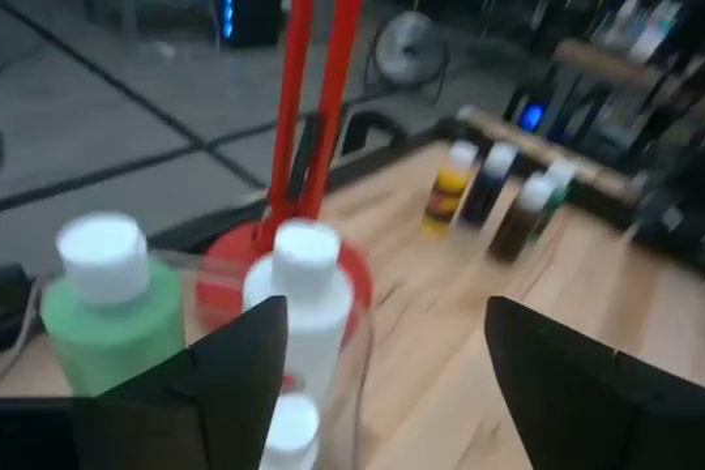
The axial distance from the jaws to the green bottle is 4.1cm.
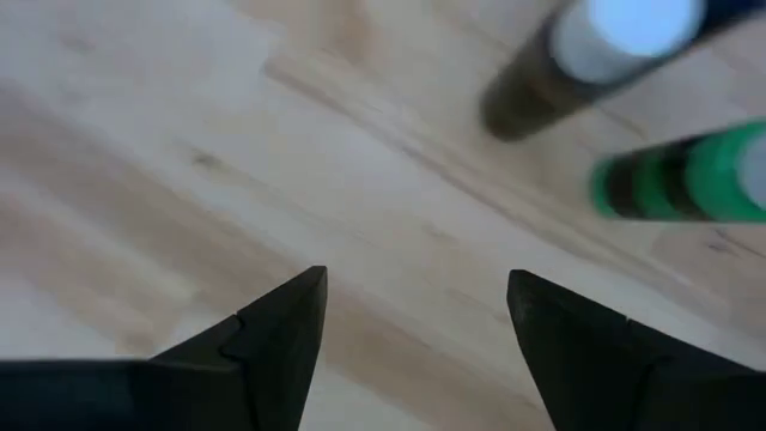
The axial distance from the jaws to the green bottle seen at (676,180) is 3.9cm.
